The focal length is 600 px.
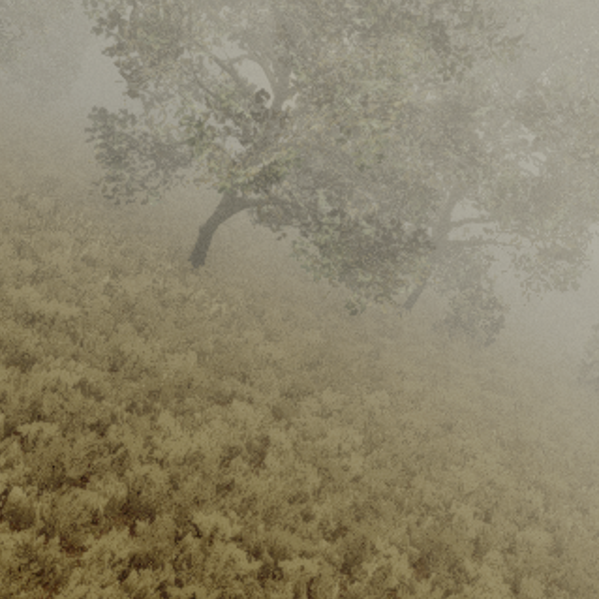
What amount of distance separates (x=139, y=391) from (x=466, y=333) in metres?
16.1

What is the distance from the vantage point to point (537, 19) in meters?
19.8

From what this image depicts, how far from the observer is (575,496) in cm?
1271

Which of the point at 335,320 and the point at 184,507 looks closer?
the point at 184,507

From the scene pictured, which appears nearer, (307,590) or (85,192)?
(307,590)

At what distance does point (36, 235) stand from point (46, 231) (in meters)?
0.73

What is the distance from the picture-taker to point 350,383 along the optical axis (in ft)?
44.0

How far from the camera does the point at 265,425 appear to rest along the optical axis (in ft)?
33.3

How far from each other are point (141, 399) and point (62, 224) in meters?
7.22

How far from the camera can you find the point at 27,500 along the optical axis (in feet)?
22.1

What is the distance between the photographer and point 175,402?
1014 centimetres

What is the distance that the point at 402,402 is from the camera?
13.6 metres

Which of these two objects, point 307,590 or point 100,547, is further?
point 307,590

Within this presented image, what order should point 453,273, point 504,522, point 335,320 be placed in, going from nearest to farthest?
point 504,522, point 335,320, point 453,273

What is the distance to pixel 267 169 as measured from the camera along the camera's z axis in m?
12.5

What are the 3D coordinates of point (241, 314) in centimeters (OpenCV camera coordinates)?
(-144, 29, 1588)

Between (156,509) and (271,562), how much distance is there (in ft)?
4.75

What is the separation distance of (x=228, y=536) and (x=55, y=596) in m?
1.99

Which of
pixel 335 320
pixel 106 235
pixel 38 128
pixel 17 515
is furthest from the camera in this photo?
pixel 38 128

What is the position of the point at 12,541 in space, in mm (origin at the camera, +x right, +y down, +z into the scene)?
(-2526, 2101, 5899)

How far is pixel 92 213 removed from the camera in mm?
18317

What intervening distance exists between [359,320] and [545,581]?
10262mm

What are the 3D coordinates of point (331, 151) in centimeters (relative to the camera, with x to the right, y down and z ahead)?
(99, -450, 1753)
